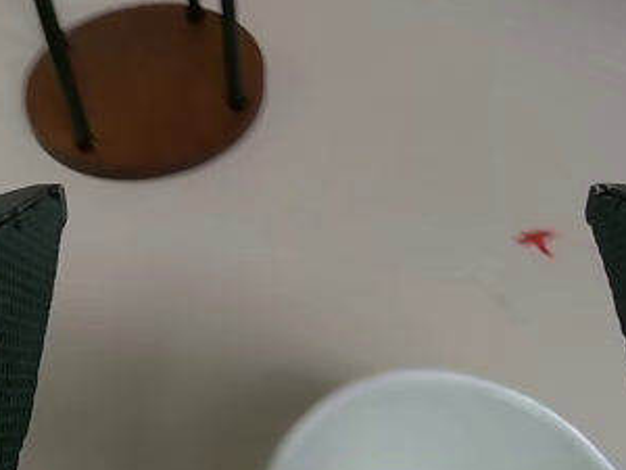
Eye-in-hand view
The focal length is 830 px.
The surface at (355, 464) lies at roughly 19.9 centimetres from the camera.
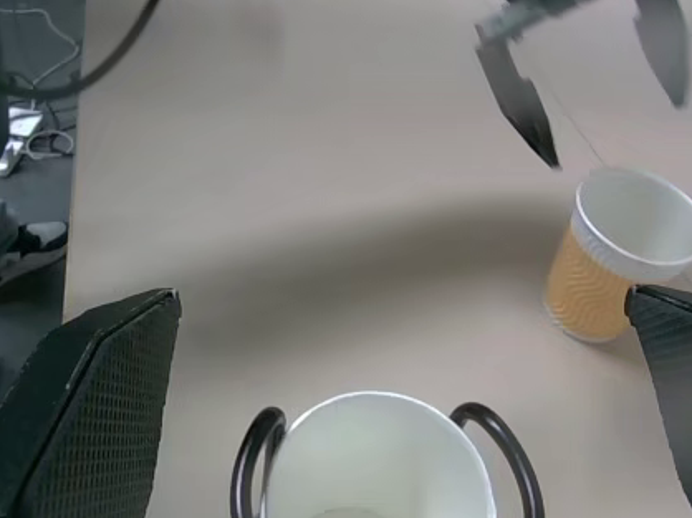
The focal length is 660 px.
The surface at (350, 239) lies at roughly 42.4 centimetres from the camera.
